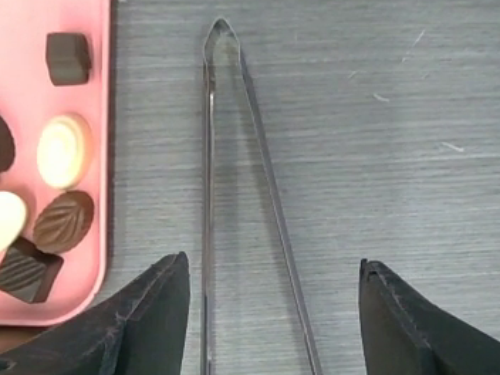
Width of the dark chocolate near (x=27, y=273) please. 0.027 m
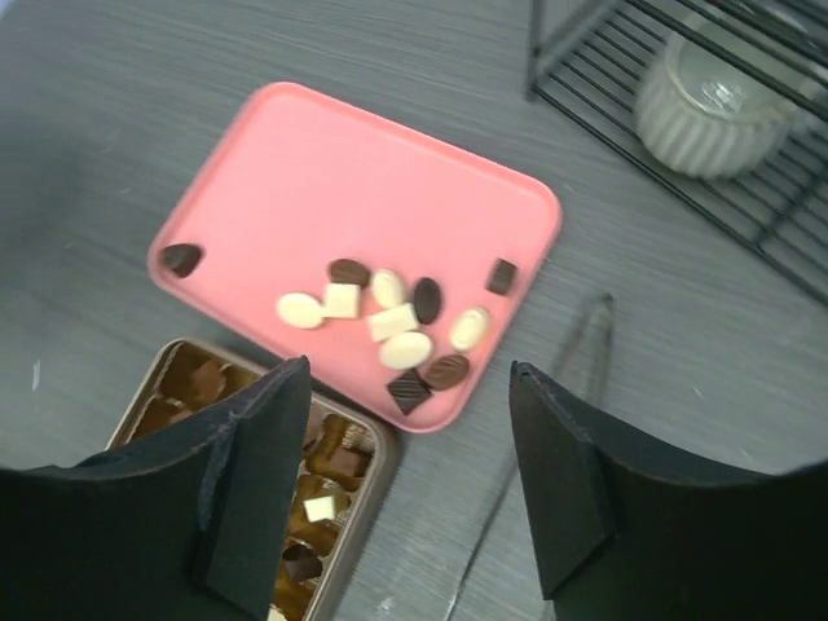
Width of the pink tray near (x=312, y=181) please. 0.217 m
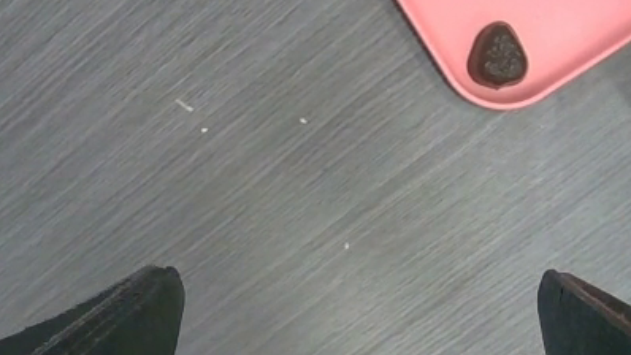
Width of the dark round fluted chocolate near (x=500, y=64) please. 0.028 m
